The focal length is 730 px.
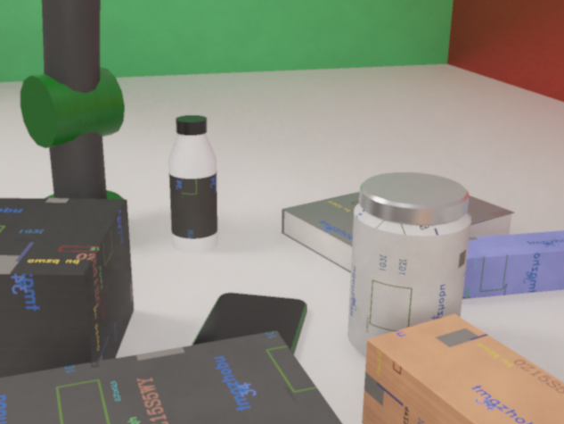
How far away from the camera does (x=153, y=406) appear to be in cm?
36.7

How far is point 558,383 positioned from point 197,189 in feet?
1.287

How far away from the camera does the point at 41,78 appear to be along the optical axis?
0.680 metres

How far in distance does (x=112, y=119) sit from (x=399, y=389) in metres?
0.423

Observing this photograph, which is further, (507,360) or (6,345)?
(6,345)

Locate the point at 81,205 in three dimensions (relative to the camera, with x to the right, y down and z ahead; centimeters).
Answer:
(-15.4, -0.5, 56.1)

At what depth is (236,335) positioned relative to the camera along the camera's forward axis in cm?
56.1

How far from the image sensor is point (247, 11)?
1.635 m

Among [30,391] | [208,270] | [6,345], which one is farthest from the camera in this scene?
[208,270]

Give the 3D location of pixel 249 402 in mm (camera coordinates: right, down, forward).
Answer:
(-17, 96, 372)

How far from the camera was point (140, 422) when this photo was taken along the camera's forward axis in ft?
1.164

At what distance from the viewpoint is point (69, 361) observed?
0.471 meters

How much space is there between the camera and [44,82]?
26.66 inches

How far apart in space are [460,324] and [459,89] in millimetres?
1126

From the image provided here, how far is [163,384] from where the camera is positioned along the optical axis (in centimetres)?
38.5

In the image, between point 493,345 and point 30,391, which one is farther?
point 493,345

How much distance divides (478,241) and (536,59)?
0.950 meters
